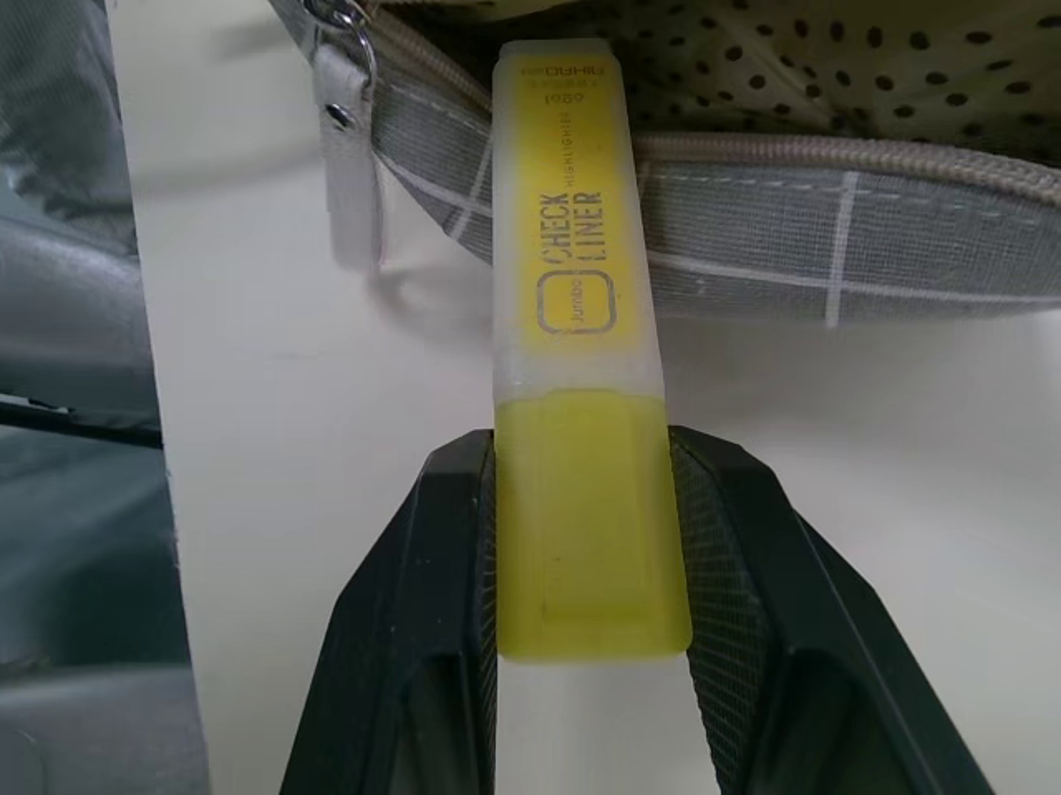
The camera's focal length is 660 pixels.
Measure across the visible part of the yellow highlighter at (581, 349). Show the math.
Real size ≈ 2.4 cm
Edges: (494, 351), (656, 349)
Size in the image = √((656 − 494)² + (351 − 349)²) = 162 px
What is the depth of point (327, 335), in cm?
17.6
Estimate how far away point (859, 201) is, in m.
0.103
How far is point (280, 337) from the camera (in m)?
0.176
